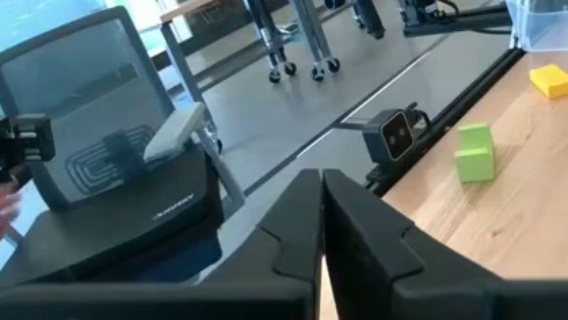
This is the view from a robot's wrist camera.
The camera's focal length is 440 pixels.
- left/right distance from the fingertips to the green block @ (473, 159)
Give it in centimeters. Roughly is fine. Reply in plain English.
- The sideways correction needed to align the end effector with the green block @ (473, 159) is 17 cm to the right.
- gripper pushed 40 cm where it points... still short of the green block @ (473, 159)?
- No
